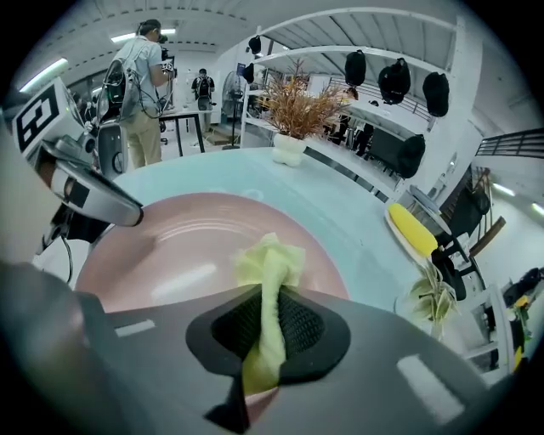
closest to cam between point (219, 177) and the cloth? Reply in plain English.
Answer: Comparing point (219, 177) with the cloth, the nearer to the camera is the cloth.
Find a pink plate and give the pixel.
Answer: (161, 255)
